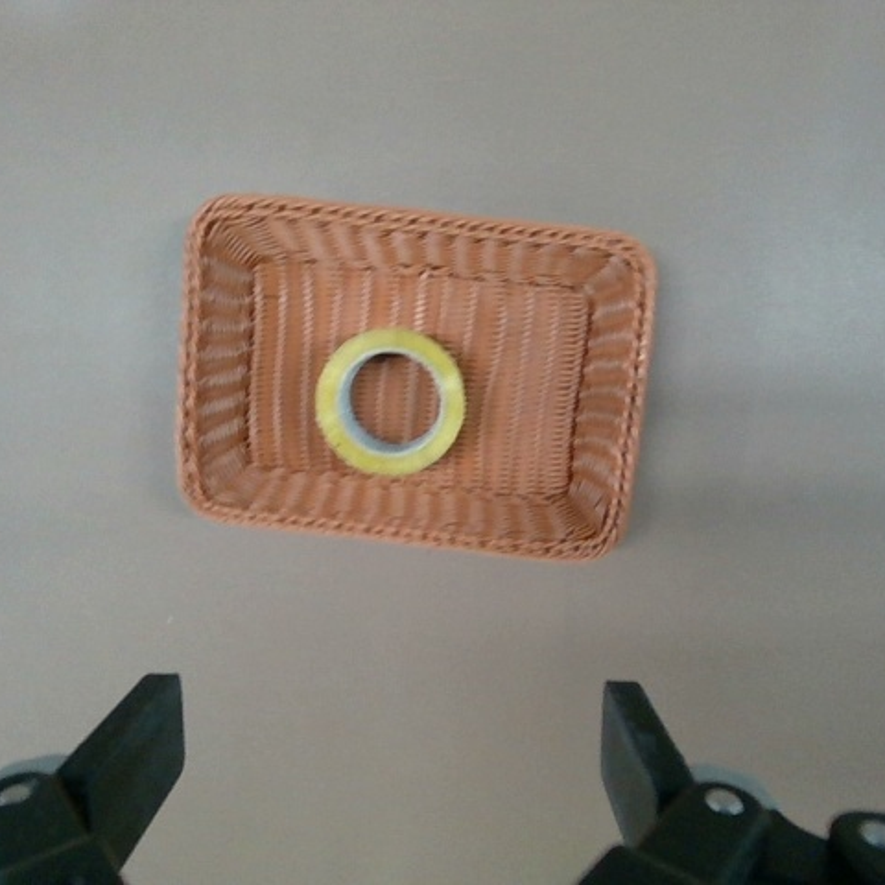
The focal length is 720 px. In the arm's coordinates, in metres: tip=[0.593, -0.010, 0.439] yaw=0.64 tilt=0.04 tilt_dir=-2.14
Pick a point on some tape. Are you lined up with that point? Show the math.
Tape: pixel (389, 402)
Spot straight below the gripper: (448, 469)
Gap right in the image ~ -0.047 m
Gap up in the image ~ 0.057 m
Image right, in the arm's axes = (cos(yaw), sin(yaw)) = (cos(0.64), sin(0.64)) = (0.802, 0.597)
Image up, in the arm's axes = (-sin(yaw), cos(yaw)) = (-0.597, 0.802)
Move = gap right * image right + gap up * image up = -0.047 * (0.802, 0.597) + 0.057 * (-0.597, 0.802) = (-0.072, 0.018) m
Goal = tip + move = (0.593, -0.010) + (-0.072, 0.018) = (0.521, 0.008) m
Length of the move = sqrt((-0.072)**2 + 0.018**2) = 0.074 m
Lined up (within 0.02 m)? 0.074 >= 0.02, so no
